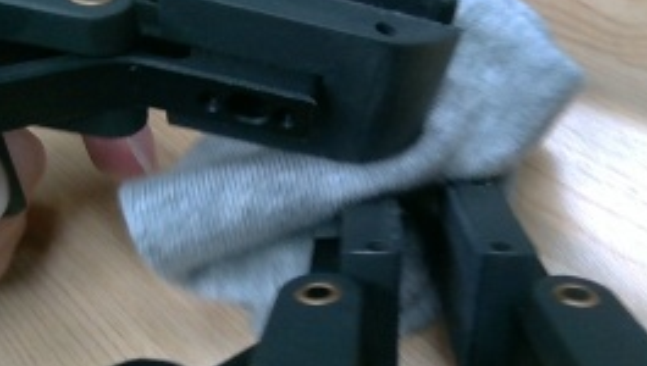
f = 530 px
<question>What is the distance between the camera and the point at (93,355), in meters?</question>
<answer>0.135m</answer>
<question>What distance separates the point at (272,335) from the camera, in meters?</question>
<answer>0.070m</answer>
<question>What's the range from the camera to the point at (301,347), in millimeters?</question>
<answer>67mm</answer>
